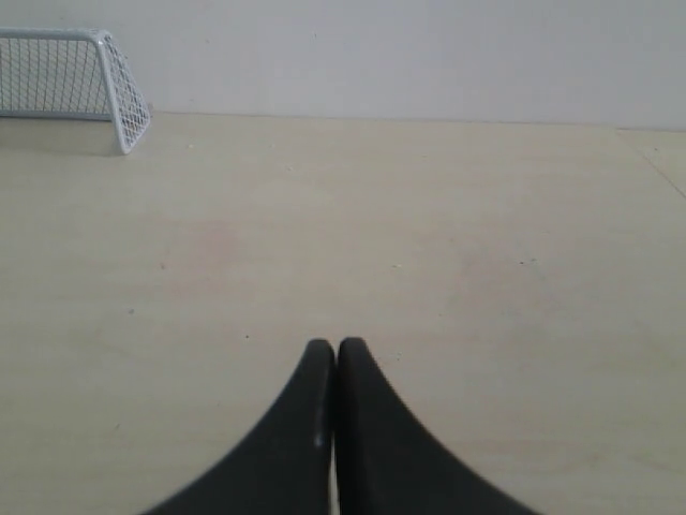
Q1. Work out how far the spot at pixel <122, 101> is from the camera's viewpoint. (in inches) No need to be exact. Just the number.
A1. 22

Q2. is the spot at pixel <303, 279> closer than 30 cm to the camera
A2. No

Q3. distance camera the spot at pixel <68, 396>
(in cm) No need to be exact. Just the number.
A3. 32

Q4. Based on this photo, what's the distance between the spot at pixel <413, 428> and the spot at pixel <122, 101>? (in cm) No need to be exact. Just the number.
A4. 57

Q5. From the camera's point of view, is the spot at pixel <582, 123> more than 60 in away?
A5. No

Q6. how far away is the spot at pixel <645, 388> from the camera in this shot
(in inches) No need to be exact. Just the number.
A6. 13

